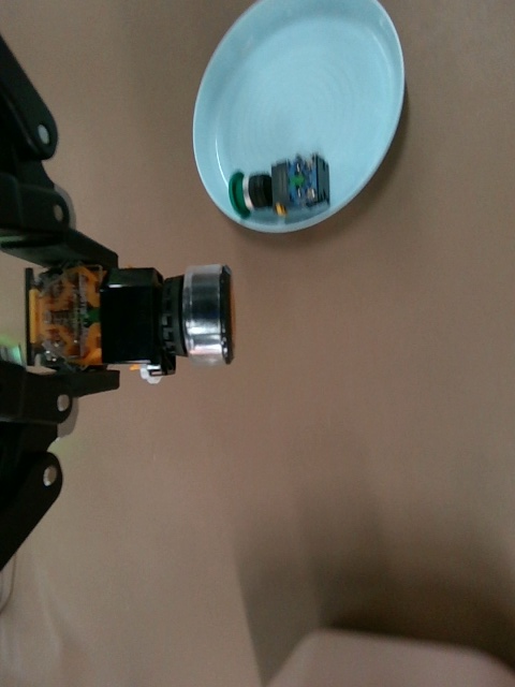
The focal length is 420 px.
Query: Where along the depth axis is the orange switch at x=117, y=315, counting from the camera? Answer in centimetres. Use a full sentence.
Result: Relative to the camera, the orange switch at x=117, y=315 sits at a depth of 13.9 cm.
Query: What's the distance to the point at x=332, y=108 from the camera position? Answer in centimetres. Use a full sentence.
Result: The point at x=332, y=108 has a depth from the camera of 33.1 cm.
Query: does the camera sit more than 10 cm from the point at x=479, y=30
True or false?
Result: true
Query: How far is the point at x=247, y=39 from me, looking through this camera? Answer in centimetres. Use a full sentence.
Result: In this image, the depth of the point at x=247, y=39 is roughly 35.2 cm.
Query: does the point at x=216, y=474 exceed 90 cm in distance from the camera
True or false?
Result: false
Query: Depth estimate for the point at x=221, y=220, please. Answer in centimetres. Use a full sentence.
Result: In this image, the depth of the point at x=221, y=220 is roughly 39.6 cm.
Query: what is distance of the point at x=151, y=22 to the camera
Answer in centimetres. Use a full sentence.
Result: The camera is separated from the point at x=151, y=22 by 41.5 cm.
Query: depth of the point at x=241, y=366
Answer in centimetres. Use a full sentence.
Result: The point at x=241, y=366 appears at a camera distance of 39.9 cm.
